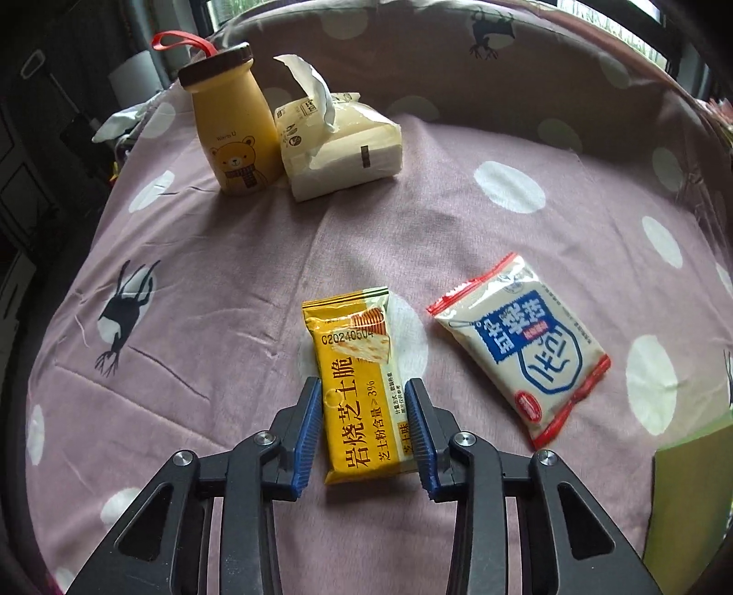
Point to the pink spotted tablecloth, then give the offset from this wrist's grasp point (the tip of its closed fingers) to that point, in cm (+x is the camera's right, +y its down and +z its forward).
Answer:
(229, 284), offset (-9.0, -5.6, 4.2)

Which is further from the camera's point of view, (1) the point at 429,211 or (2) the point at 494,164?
(2) the point at 494,164

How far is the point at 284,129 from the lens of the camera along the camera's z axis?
0.616ft

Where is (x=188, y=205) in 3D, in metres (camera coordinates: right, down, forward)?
(-0.170, -0.105, 0.221)

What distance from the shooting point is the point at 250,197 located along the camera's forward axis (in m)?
0.22

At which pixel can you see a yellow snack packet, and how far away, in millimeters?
(358,394), 111 millimeters

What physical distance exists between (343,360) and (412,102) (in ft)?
1.15

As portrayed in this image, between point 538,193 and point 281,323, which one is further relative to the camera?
point 538,193

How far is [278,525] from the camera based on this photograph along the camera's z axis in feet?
0.33

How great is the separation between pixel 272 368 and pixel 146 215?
0.24 meters

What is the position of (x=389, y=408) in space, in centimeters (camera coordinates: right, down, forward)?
(1.0, 3.8, 10.9)

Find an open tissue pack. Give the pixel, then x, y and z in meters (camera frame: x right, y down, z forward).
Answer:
(344, 151), at (-0.014, -0.114, 0.177)

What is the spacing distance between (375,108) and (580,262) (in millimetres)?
308

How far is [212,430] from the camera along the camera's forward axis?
0.13 meters

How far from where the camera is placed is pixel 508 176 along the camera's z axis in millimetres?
206

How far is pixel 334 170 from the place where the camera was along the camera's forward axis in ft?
0.61

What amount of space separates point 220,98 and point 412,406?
0.24 metres

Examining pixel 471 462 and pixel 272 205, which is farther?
pixel 272 205

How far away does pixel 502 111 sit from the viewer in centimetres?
26.3

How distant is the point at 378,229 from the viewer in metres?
0.18
